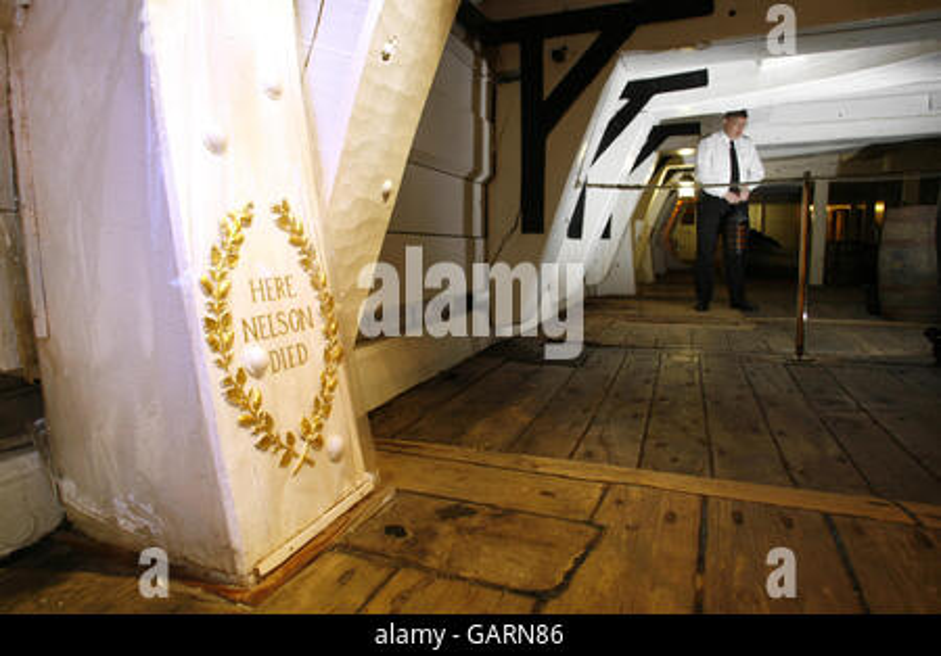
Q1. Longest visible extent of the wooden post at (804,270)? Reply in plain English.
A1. around 3.6 ft

